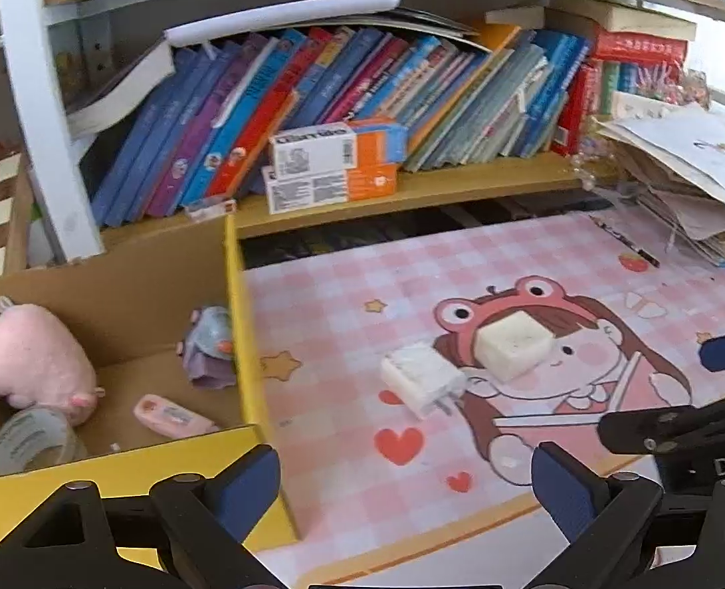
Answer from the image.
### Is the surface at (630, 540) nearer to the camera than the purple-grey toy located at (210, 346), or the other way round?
The surface at (630, 540), by the look of it.

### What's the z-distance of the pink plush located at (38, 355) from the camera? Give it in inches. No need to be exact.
12 inches from the camera.

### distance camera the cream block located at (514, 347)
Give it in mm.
It's about 371 millimetres away.

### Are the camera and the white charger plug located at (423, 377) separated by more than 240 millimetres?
yes

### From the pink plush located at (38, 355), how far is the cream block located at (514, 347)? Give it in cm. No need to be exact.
Straight line: 37 centimetres.

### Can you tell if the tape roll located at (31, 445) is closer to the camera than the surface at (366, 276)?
yes

